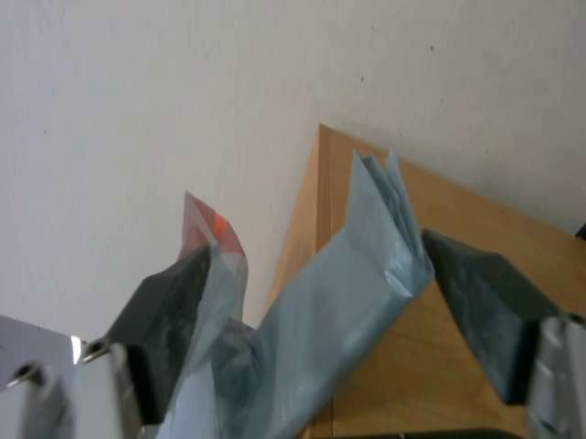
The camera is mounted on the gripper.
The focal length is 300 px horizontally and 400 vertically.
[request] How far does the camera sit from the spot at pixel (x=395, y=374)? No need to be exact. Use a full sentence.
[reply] The spot at pixel (x=395, y=374) appears at a camera distance of 7in.
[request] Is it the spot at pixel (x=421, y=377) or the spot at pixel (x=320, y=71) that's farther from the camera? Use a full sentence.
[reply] As for the spot at pixel (x=421, y=377) and the spot at pixel (x=320, y=71), the farther away is the spot at pixel (x=320, y=71).
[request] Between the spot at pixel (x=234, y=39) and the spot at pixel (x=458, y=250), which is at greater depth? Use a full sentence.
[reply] Between the spot at pixel (x=234, y=39) and the spot at pixel (x=458, y=250), the object deeper in the scene is the spot at pixel (x=234, y=39).
